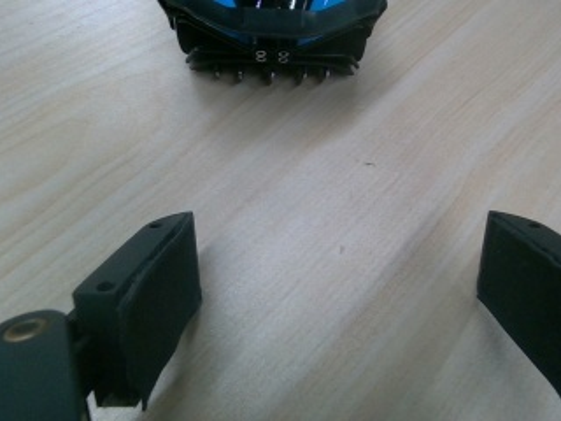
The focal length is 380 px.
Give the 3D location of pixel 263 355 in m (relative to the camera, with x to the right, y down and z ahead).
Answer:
(-0.004, 0.038, 0.101)

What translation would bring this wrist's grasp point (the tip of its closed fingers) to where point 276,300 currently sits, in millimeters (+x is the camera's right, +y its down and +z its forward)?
(-17, 18, -5)

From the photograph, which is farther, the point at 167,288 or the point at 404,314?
the point at 404,314

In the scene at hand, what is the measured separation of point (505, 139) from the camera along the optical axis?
13.4 cm

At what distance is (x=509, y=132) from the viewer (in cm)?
13.5

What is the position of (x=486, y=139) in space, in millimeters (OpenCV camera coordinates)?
(75, -26, 134)

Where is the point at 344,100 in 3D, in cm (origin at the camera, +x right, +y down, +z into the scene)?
(2.4, -4.1, 14.0)

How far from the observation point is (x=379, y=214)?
0.120 m

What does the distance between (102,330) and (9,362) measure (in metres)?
0.012

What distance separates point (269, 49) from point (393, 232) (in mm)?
75

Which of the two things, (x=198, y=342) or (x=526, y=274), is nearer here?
(x=526, y=274)

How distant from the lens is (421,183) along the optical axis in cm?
12.5

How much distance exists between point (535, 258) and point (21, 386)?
3.46 inches

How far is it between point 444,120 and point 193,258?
0.104 meters

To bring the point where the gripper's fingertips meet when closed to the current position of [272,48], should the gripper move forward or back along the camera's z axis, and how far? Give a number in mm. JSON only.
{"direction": "forward", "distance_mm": 18}

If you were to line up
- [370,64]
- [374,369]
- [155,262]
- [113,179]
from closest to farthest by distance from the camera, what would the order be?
[155,262], [374,369], [113,179], [370,64]

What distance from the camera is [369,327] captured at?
0.104m

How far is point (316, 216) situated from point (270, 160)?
0.083 feet

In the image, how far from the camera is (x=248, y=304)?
0.351 feet

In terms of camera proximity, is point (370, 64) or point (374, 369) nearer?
point (374, 369)

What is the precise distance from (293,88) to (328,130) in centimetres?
2.3

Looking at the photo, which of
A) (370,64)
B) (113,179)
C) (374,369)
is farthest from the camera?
(370,64)

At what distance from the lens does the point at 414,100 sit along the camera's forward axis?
141mm

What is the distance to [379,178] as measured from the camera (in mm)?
126

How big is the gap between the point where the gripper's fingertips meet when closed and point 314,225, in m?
0.008

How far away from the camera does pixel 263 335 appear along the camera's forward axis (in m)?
0.103

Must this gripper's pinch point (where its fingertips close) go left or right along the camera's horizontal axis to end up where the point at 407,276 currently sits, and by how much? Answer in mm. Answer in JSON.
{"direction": "right", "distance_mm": 22}
